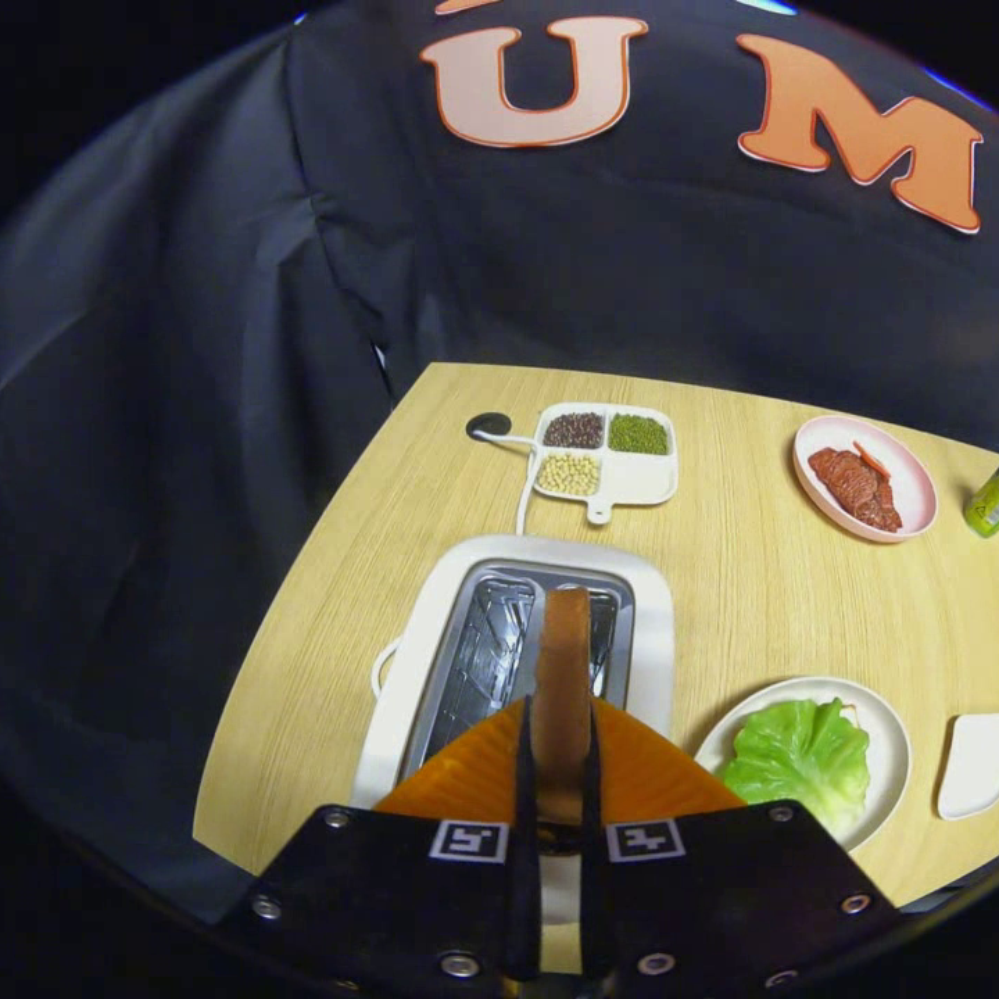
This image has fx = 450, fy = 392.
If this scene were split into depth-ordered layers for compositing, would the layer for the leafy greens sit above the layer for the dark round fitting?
yes
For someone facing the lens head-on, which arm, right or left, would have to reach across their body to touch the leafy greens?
right
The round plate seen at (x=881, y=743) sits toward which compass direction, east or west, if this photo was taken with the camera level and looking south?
west
